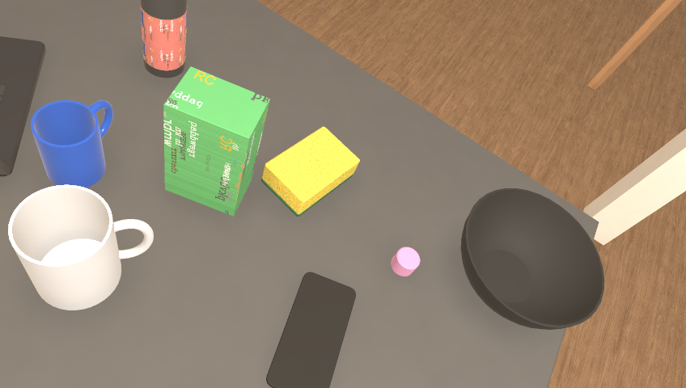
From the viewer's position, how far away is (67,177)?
23.76 inches

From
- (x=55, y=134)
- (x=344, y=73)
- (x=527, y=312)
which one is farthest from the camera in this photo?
(x=344, y=73)

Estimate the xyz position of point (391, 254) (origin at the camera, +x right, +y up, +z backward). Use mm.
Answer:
(65, -81, -699)

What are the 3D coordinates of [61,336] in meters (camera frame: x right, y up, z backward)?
(-0.292, -0.148, -0.537)

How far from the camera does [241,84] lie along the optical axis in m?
0.788

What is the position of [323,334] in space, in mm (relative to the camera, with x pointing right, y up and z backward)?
(-23, -164, -606)

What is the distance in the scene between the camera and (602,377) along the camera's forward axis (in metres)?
1.618

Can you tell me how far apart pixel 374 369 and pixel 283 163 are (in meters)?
0.281

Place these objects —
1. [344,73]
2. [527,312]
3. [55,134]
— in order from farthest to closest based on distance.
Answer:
[344,73], [527,312], [55,134]

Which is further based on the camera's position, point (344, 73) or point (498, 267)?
point (344, 73)

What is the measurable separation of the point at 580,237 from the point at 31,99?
755 millimetres

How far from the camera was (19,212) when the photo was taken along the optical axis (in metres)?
0.484

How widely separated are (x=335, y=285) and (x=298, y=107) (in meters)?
0.296

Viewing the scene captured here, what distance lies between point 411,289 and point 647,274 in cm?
160.6

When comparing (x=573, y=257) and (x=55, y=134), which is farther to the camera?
(x=573, y=257)

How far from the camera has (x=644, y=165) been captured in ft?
5.631

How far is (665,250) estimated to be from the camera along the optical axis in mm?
1994

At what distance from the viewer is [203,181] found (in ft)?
2.030

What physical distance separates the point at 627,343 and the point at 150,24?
173.2 centimetres

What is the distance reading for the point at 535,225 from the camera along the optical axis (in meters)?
0.749

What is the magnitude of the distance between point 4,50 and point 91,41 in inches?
4.32

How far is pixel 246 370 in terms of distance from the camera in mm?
569

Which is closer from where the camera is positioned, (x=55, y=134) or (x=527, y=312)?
(x=55, y=134)
